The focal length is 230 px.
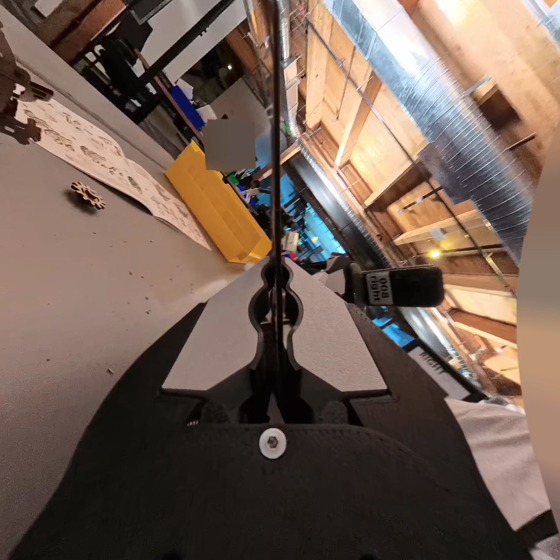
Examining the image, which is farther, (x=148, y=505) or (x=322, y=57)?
(x=322, y=57)

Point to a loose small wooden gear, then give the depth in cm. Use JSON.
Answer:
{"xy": [87, 198], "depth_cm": 21.7}

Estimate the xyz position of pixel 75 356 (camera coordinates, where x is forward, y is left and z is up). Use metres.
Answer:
(0.131, 0.114, -0.043)

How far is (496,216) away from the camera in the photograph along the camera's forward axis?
2.221 meters

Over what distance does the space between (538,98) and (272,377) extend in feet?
9.034

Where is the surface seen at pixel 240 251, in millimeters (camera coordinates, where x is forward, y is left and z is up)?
(546, 92, 66)

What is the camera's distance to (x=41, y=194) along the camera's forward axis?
18.4 cm

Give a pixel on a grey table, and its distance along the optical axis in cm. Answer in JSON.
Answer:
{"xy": [75, 303], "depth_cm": 15.1}

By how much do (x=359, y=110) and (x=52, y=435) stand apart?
4986mm

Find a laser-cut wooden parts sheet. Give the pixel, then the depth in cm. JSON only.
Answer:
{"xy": [275, 121], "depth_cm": 11.4}

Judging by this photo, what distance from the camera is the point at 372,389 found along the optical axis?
6.4 cm

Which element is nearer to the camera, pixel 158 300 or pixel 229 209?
pixel 158 300

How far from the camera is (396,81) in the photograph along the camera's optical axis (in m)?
2.232

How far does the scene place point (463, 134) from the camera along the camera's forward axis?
2.061m

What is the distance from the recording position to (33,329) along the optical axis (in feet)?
0.399

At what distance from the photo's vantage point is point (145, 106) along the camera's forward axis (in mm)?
2084

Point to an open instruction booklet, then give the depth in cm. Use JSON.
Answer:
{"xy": [106, 163], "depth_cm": 30.3}

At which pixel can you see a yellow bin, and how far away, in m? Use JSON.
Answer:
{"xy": [218, 206], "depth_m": 0.544}

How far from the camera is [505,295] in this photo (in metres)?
3.688

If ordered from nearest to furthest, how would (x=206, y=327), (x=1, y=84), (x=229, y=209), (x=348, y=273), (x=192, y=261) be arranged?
(x=206, y=327) < (x=1, y=84) < (x=348, y=273) < (x=192, y=261) < (x=229, y=209)

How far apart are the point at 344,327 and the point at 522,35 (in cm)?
277.6

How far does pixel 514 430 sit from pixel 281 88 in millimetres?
5875
